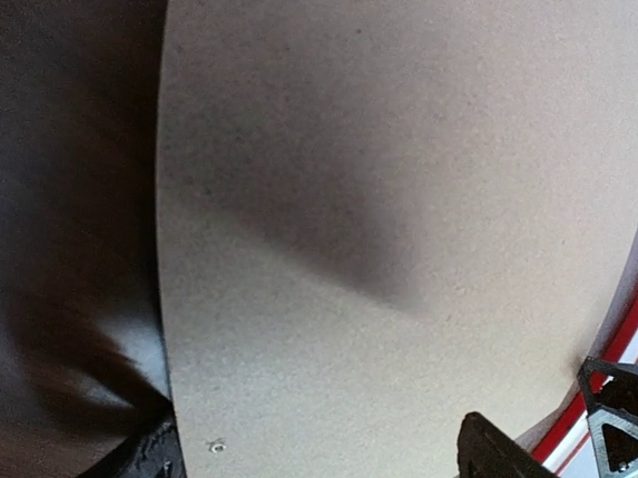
Compute the depth of point (x=236, y=90) in camera coordinates.
Options: 2.6 inches | 4.3 inches
-> 2.6 inches
Camera-to-point (x=130, y=118) range?
Options: 19.0 inches | 4.8 inches | 9.5 inches | 2.4 inches
-> 2.4 inches
Give the depth of point (x=65, y=434) relative to the camera.
Options: 3.0 inches | 6.4 inches
-> 3.0 inches
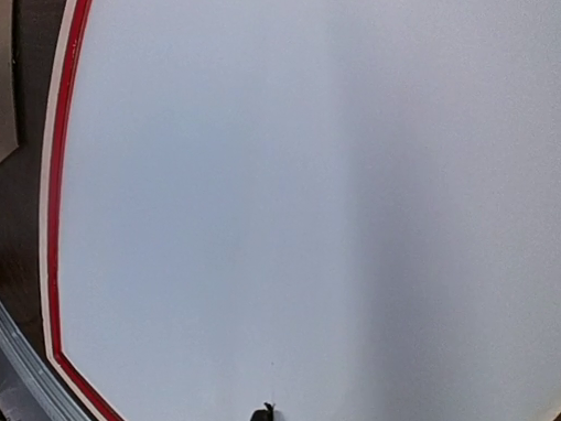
Compute the depth of point (x=454, y=177) in camera coordinates.
Options: 1.0 inches | 4.8 inches | 0.5 inches | 2.2 inches
-> 4.8 inches
Camera-to-point (x=223, y=256) range?
Options: 7.0 inches | 1.7 inches | 14.1 inches | 3.5 inches
-> 7.0 inches
Give the depth of point (x=516, y=47) relative to the camera.
Options: 4.0 inches | 2.4 inches | 1.4 inches
-> 4.0 inches
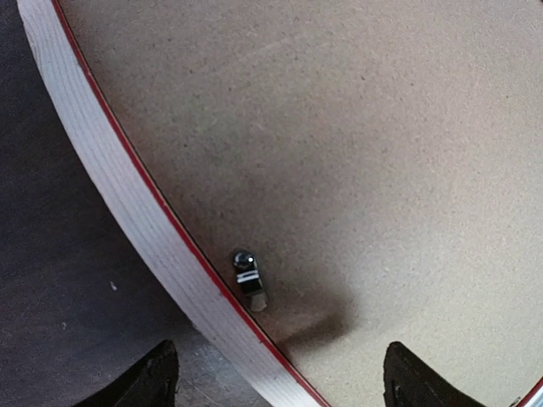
Compute the depth of point (x=92, y=187) in camera coordinates.
Options: 5.7 inches | 3.8 inches
-> 3.8 inches
Camera-to-point (x=372, y=173) range?
Options: 2.1 inches | 4.0 inches
-> 4.0 inches
Give the depth of point (x=166, y=208) relative to the camera.
Options: 6.5 inches | 2.1 inches | 3.7 inches | 1.2 inches
-> 3.7 inches
